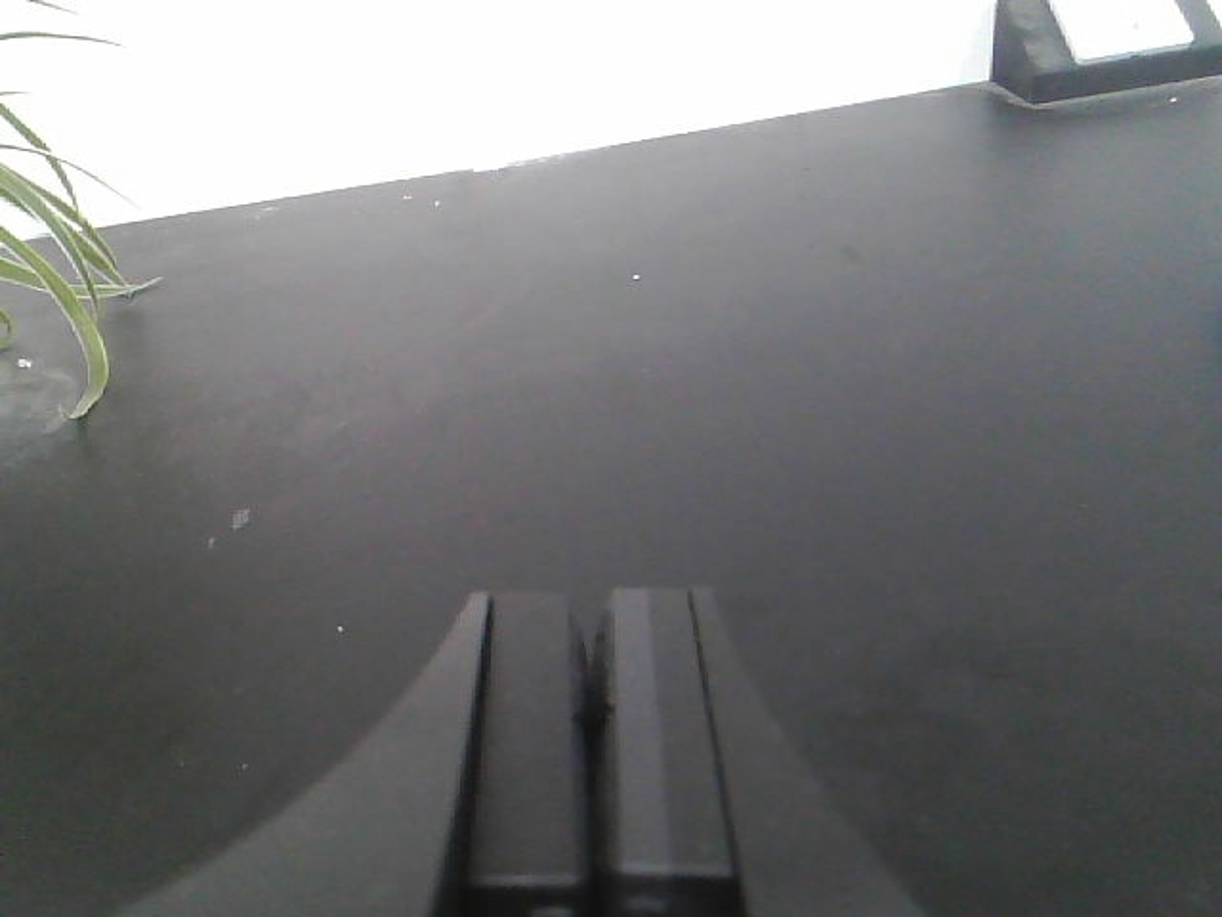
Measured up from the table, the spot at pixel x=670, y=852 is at 6.5 inches.
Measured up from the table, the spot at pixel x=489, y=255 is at 0.0 inches.
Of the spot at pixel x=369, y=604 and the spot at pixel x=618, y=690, the spot at pixel x=369, y=604 is lower.
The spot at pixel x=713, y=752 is 6.4 inches above the table.
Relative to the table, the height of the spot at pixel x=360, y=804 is 6.8 inches.
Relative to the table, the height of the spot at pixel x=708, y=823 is 6.5 inches.
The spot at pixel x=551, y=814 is 6.4 inches above the table.
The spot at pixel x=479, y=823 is 6.5 inches above the table.
